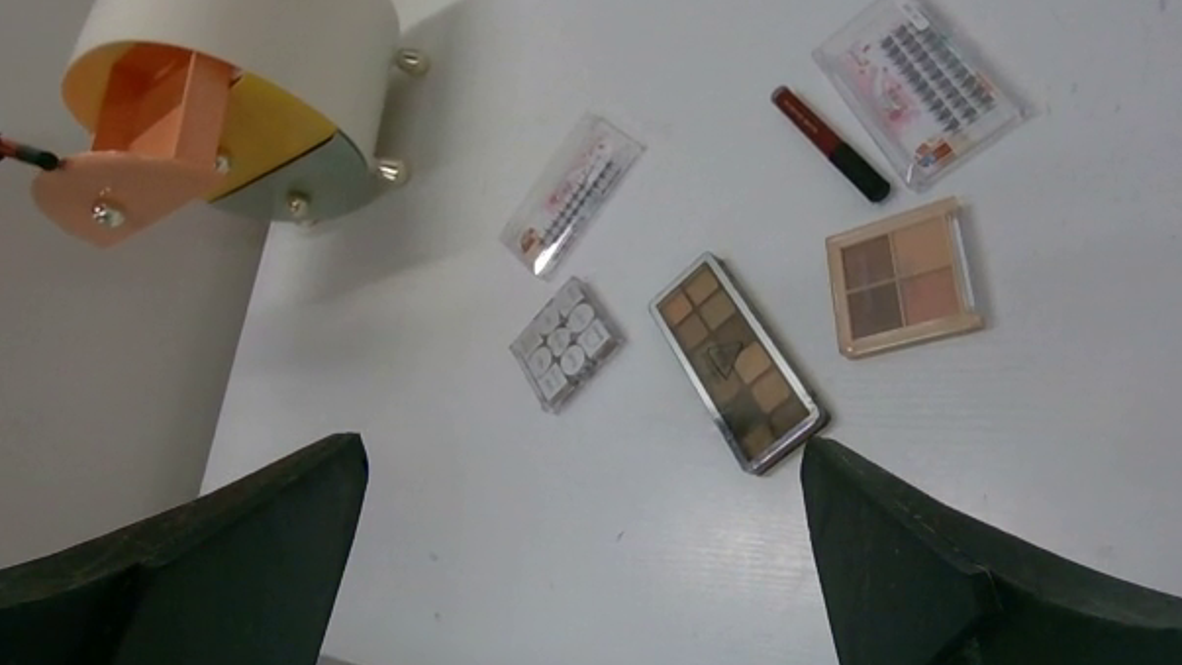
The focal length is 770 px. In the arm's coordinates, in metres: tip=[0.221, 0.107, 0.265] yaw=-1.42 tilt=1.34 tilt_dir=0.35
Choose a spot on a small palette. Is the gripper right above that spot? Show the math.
Small palette: at (763, 410)
Going straight down, the gripper lands at: (967, 577)
Error right in the picture ≈ -0.087 m
Error up in the picture ≈ 0.091 m
Picture right, in the arm's axes = (cos(yaw), sin(yaw)) = (cos(-1.42), sin(-1.42)) = (0.150, -0.989)
Picture up, in the arm's axes = (-sin(yaw), cos(yaw)) = (0.989, 0.150)
Move = error right * picture right + error up * picture up = -0.087 * (0.150, -0.989) + 0.091 * (0.989, 0.150) = (0.077, 0.100) m
Goal = tip + move = (0.221, 0.107) + (0.077, 0.100) = (0.298, 0.207) m
Length of the move = sqrt(0.077^2 + 0.100^2) = 0.126 m
Lined up (within 0.02 m)? 0.126 >= 0.02, so no
